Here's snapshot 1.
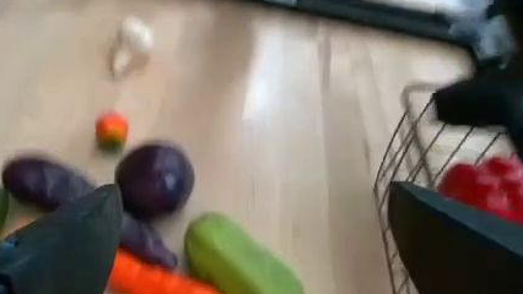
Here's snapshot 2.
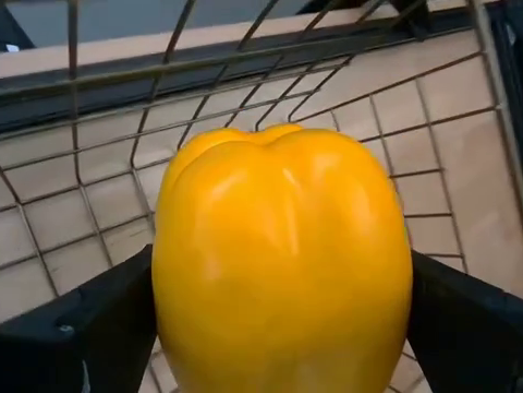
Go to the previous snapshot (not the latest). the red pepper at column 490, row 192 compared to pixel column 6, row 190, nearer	Pixel column 6, row 190
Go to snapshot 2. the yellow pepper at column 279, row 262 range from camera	8.4 cm
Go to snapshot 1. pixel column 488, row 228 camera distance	8.6 cm
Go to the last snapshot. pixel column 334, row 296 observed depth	8.5 cm
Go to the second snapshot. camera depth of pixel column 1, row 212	17.1 cm
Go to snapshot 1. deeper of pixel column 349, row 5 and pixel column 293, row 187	Pixel column 349, row 5
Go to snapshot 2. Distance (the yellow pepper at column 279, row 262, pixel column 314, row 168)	2.5 cm
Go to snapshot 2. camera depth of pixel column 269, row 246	8.4 cm
